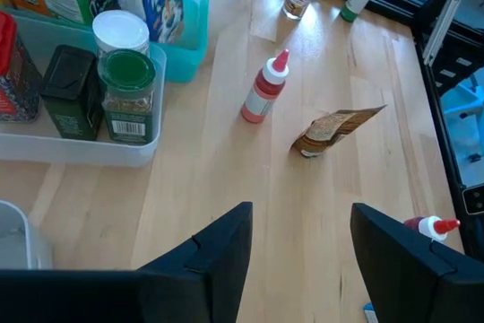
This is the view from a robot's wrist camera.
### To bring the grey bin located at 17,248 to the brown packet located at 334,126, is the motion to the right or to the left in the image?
right

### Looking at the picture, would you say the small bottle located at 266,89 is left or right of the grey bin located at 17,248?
right

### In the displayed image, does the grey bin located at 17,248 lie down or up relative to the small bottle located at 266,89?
down

